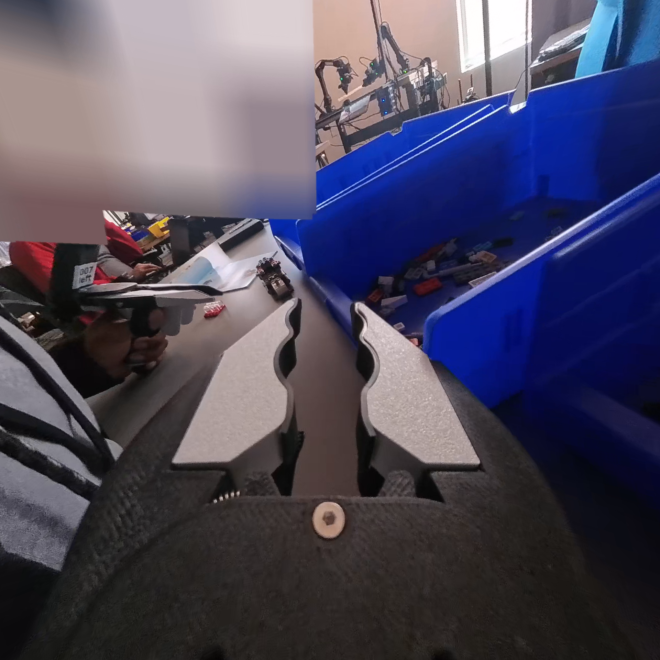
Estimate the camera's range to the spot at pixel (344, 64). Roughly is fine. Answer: 271 centimeters
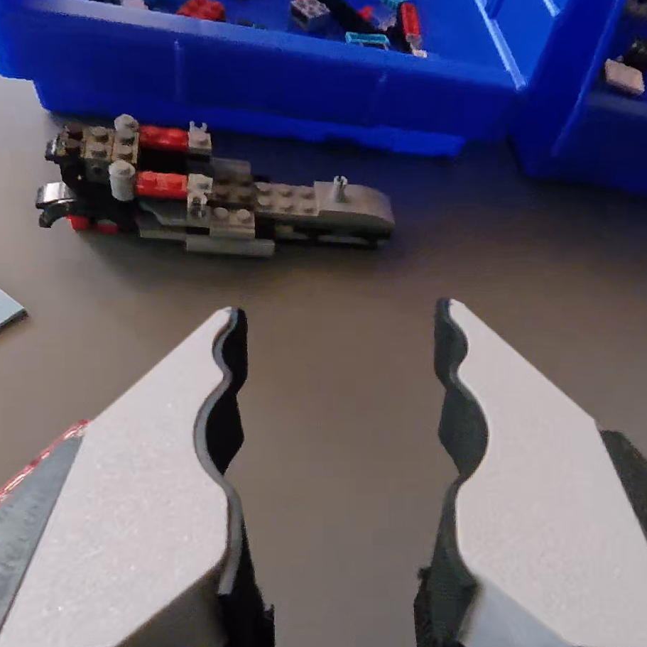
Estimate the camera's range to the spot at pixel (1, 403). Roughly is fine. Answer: 17 centimeters
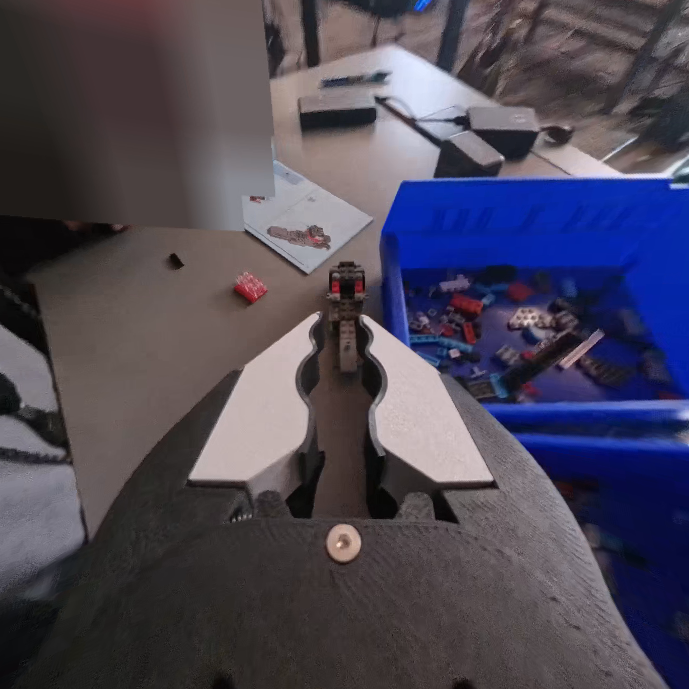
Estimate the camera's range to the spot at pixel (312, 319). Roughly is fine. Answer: 13 centimeters
